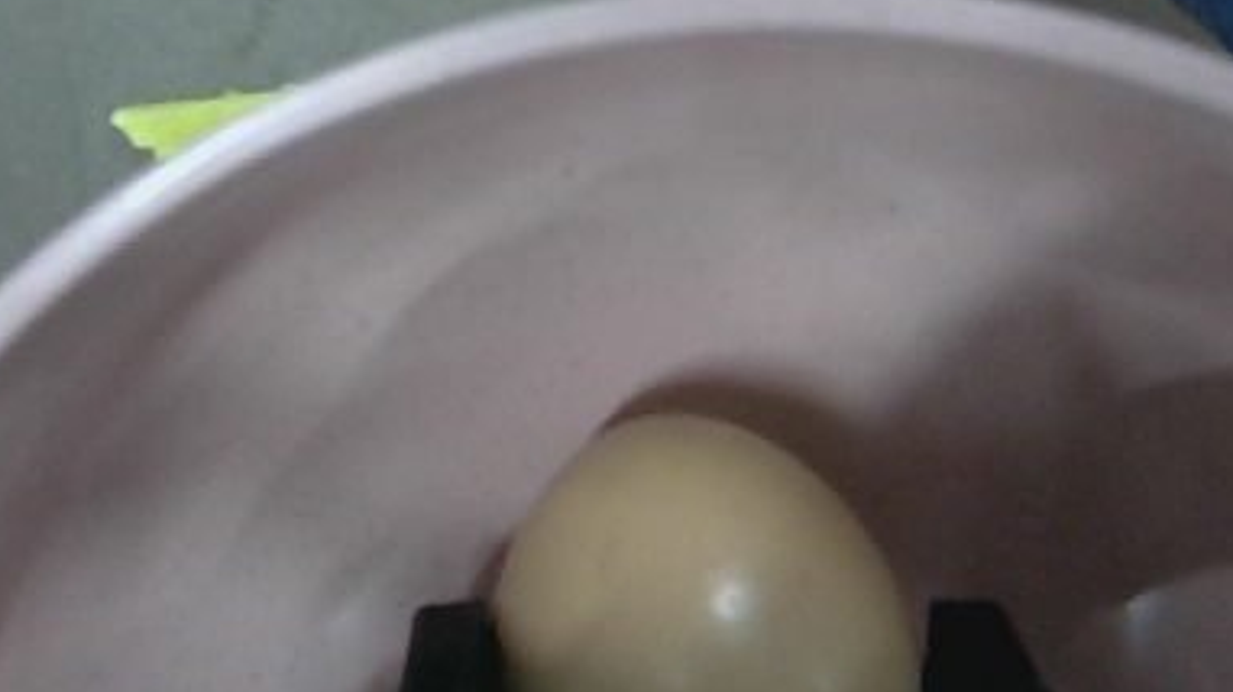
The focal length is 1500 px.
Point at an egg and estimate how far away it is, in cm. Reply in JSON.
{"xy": [703, 622], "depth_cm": 13.9}
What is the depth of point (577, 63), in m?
0.102
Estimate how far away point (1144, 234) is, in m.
0.131
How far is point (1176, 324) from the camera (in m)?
0.139
